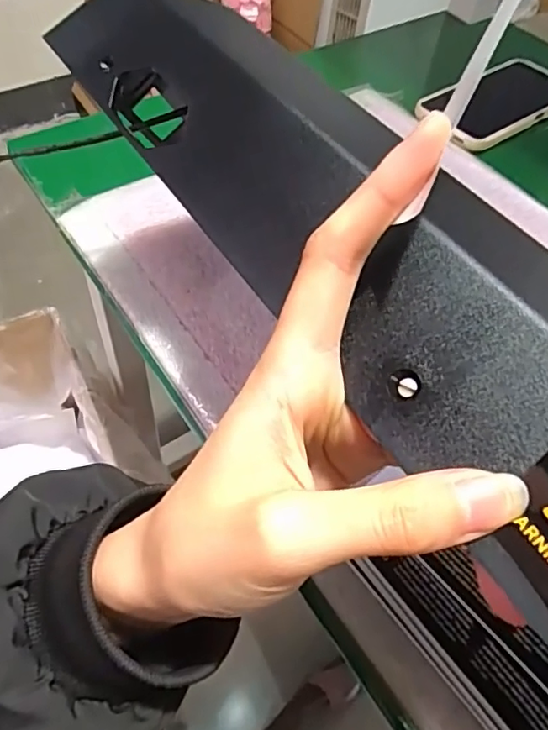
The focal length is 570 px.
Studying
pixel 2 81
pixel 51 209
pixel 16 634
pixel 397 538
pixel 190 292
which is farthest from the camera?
pixel 2 81

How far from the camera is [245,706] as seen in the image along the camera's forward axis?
1.594 feet

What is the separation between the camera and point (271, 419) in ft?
0.494

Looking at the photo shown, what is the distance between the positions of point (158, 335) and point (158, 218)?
10.2 cm

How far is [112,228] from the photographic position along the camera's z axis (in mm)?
410

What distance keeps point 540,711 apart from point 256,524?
20.2cm

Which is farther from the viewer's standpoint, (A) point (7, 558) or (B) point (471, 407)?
(A) point (7, 558)

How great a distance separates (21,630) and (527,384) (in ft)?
0.598

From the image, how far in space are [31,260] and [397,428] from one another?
140.9 centimetres

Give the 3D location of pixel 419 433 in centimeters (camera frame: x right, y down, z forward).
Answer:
(3.8, 1.7, 15.1)

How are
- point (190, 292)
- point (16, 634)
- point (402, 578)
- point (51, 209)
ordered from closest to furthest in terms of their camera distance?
point (16, 634) → point (402, 578) → point (190, 292) → point (51, 209)

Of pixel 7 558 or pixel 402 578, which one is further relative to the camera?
pixel 402 578

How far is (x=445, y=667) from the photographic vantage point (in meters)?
0.265

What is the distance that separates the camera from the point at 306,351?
0.151 metres

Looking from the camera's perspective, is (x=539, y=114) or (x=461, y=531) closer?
(x=461, y=531)

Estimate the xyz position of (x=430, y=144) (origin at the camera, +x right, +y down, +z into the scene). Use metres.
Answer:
(0.037, -0.052, 0.132)

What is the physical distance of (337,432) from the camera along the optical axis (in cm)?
16.5

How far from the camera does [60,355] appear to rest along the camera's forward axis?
80.6cm

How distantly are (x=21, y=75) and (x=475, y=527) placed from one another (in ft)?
6.000

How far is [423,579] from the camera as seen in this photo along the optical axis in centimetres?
28.1

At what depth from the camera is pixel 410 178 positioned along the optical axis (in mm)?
135

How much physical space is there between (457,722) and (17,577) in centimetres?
19.6

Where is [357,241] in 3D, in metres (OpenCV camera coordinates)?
(0.021, -0.032, 0.144)
